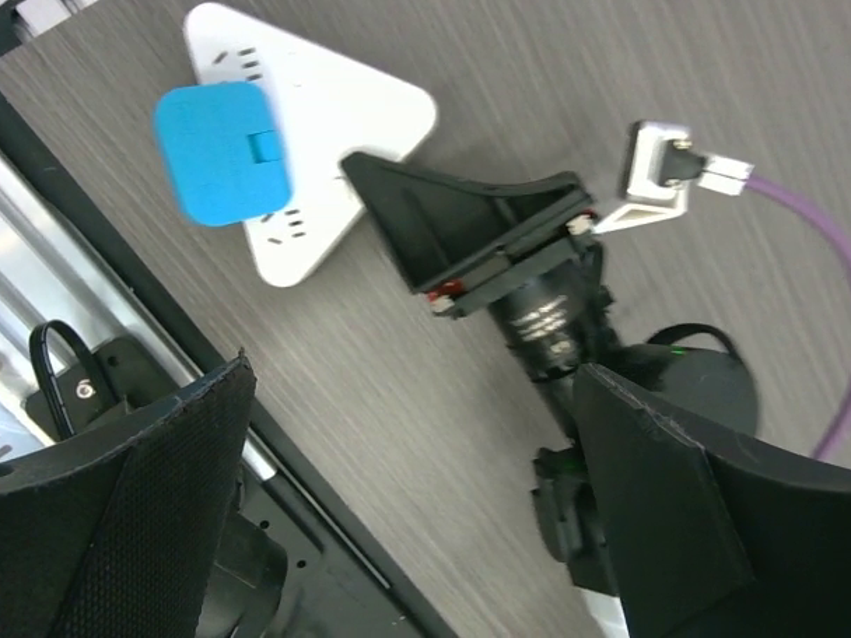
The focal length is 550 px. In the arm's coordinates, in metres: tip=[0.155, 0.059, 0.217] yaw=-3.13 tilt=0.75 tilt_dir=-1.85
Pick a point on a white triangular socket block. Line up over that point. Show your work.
White triangular socket block: pixel (338, 107)
Where the gripper would land: (336, 279)
Error right in the image ≈ -0.002 m
Error up in the image ≈ 0.097 m
Image right, in the arm's axes = (cos(yaw), sin(yaw)) = (cos(-3.13), sin(-3.13)) = (-1.000, -0.012)
Image up, in the arm's axes = (-sin(yaw), cos(yaw)) = (0.012, -1.000)
Move = error right · image right + error up · image up = -0.002 · (-1.000, -0.012) + 0.097 · (0.012, -1.000) = (0.003, -0.097) m
Goal = tip + move = (0.155, 0.059) + (0.003, -0.097) = (0.158, -0.038) m
Length of the move = √(0.003² + (-0.097)²) = 0.097 m
Lined up already (within 0.02 m)? 0.097 ≥ 0.02, so no
